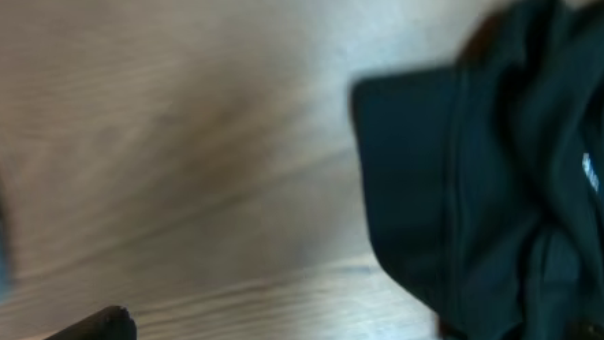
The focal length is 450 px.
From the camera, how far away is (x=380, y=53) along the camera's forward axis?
281 mm

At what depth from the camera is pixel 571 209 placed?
0.790 ft

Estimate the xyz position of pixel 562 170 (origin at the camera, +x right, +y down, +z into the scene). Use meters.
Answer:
(0.147, 0.000, 0.237)

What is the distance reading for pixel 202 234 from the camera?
30.2cm

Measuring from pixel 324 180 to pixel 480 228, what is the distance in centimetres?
10.5

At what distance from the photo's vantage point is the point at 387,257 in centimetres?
29.6

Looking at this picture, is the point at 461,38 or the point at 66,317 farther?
the point at 66,317

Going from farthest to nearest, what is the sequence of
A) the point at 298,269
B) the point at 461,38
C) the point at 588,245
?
the point at 298,269, the point at 461,38, the point at 588,245

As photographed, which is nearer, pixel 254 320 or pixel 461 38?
pixel 461 38

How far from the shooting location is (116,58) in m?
0.28

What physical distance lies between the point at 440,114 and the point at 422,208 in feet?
0.20

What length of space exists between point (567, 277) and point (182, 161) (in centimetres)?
25.2

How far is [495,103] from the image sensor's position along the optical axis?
0.892 ft

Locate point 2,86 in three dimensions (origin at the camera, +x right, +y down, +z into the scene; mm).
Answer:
(-181, -51, 289)

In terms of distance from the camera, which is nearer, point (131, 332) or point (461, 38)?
point (131, 332)

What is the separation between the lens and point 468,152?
0.28 metres

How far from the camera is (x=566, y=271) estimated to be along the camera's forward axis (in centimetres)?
25.3

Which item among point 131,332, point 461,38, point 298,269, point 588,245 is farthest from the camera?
point 298,269

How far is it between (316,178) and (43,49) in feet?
0.60

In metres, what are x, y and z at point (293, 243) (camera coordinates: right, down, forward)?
(-0.005, 0.050, 0.303)

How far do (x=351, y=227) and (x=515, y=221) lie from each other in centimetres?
10.6

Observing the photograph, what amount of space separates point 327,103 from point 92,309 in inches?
8.25

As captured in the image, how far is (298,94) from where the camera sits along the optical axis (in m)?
0.29
